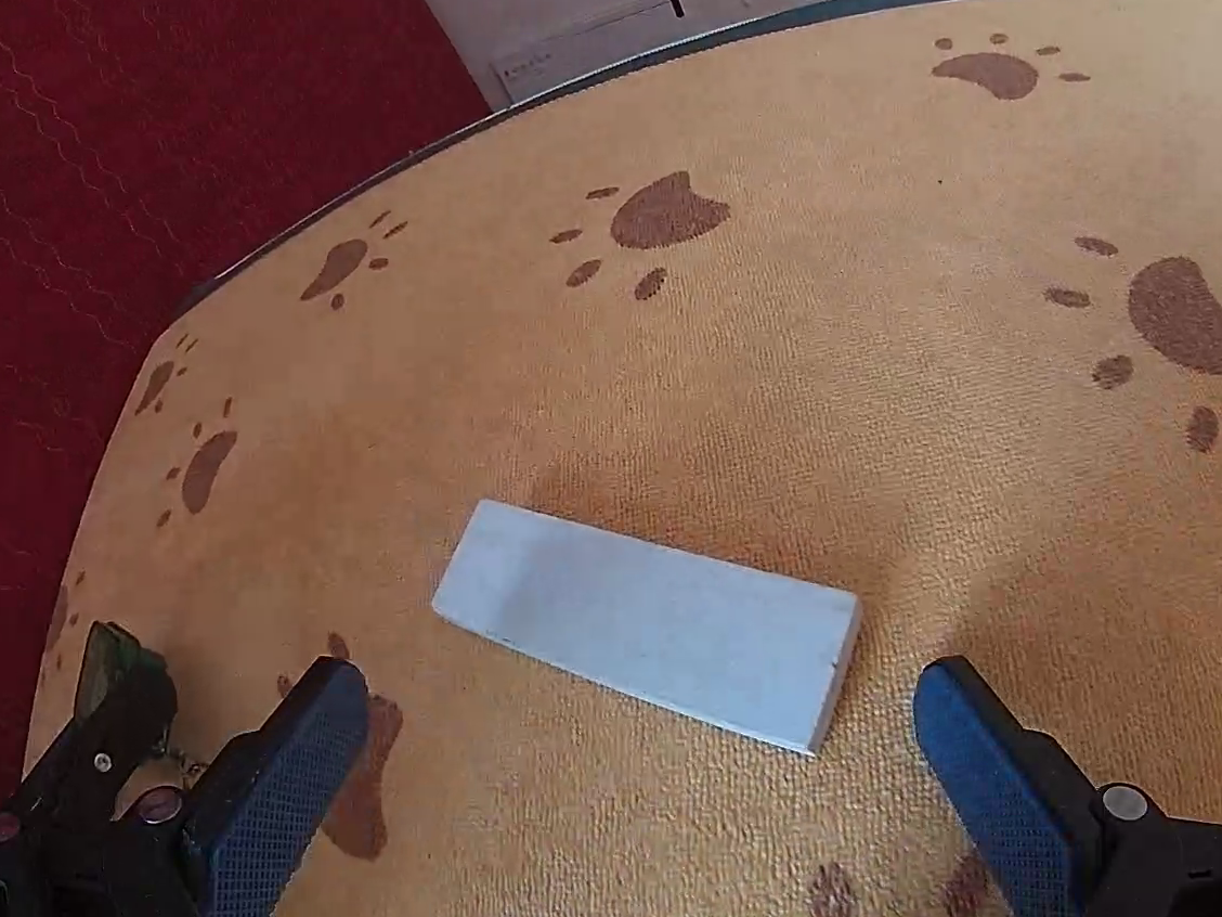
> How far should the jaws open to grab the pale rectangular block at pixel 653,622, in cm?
3.0cm
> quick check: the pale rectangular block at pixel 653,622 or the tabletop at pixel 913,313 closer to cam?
the pale rectangular block
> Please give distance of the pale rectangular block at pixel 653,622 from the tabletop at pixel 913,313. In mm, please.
101mm
